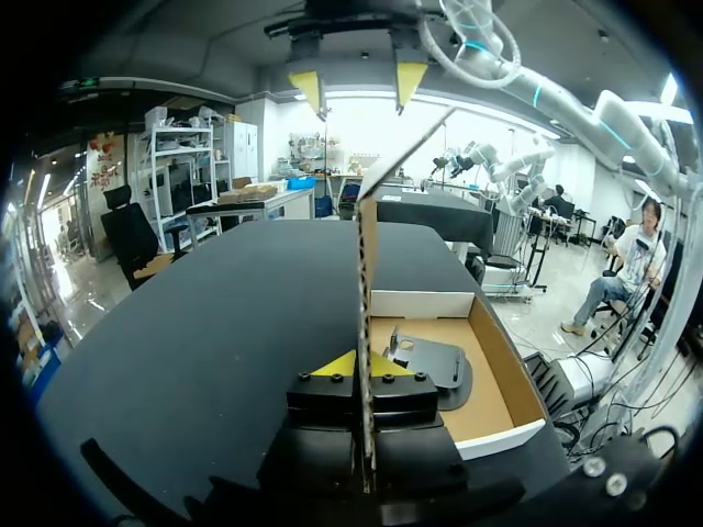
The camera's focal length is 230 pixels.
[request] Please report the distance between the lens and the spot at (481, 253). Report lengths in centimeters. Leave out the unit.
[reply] 125.8
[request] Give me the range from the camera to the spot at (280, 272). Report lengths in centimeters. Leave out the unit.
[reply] 42.1
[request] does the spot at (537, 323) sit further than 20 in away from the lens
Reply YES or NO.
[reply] YES.
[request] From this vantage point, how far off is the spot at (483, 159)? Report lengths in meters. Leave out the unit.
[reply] 1.184
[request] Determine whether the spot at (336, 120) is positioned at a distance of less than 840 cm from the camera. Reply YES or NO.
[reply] YES.
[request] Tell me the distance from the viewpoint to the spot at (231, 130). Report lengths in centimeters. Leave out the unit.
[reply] 275.2
